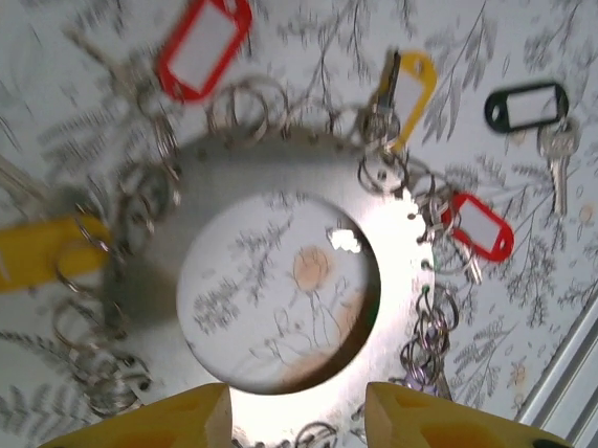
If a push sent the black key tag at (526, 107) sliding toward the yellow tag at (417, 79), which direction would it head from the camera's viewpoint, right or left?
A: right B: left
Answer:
B: left
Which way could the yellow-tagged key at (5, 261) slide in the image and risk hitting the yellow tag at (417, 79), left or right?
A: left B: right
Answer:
B: right
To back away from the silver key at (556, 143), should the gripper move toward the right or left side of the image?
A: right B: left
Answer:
B: left
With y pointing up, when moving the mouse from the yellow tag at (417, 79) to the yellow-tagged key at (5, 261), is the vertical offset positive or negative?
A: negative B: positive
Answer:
A: negative
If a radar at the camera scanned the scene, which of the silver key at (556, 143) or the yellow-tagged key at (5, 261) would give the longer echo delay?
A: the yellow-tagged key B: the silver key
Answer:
B: the silver key
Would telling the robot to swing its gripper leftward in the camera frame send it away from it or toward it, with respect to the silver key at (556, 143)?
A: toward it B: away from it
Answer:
B: away from it
